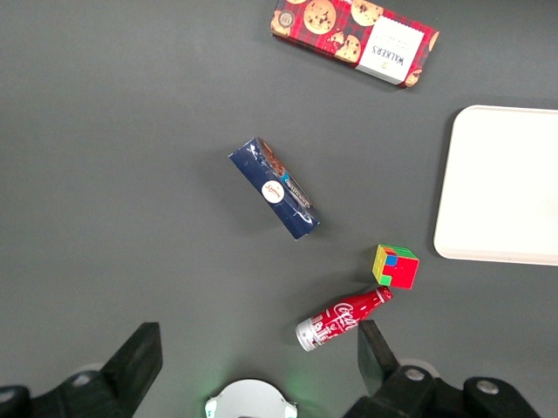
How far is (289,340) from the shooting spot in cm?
59.2

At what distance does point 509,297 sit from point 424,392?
564 millimetres

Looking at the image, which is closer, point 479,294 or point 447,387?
point 447,387

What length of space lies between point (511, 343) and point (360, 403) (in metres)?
0.63

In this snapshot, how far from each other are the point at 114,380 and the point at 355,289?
484 mm

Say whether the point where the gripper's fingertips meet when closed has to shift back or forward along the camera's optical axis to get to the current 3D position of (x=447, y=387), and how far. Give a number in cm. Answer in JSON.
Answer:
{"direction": "back", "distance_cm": 6.0}

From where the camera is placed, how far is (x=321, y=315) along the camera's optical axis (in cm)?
54.8

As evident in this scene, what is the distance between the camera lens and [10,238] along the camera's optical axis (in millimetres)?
535

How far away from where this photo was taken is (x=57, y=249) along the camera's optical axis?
537 millimetres

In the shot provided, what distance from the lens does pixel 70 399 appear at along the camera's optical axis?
0.10 metres

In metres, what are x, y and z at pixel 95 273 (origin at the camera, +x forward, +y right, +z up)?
(0.548, -0.303, -0.098)

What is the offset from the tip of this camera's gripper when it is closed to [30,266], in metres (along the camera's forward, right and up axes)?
(0.385, -0.397, -0.035)

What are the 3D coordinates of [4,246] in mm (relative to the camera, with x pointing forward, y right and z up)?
(540, -445, -54)

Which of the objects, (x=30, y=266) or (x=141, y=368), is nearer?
(x=141, y=368)

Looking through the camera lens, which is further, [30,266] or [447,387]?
[30,266]

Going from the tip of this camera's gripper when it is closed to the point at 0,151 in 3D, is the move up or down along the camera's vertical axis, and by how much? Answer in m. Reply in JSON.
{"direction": "up", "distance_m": 0.144}

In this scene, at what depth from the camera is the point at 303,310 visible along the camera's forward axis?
1.884ft

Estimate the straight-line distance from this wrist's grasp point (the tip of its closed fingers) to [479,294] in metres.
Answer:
0.51

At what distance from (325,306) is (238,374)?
211 millimetres

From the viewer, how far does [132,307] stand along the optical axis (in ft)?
1.86

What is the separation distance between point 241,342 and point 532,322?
19.19 inches

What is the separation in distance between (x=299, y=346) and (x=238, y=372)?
4.91 inches

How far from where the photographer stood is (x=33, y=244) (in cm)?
53.6

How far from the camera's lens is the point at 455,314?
1.833 feet

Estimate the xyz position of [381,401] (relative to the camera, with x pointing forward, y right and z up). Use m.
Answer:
(0.084, 0.025, -0.047)
